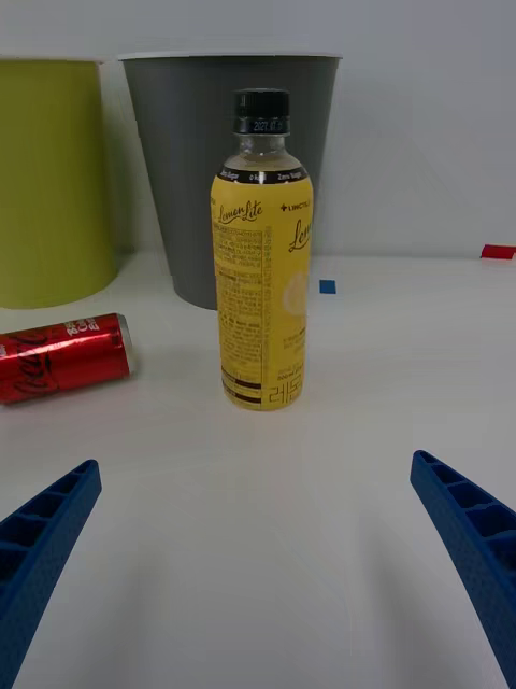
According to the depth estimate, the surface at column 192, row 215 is 0.392 m from the camera.
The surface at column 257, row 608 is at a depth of 0.201 m.
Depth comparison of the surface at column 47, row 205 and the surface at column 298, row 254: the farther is the surface at column 47, row 205.
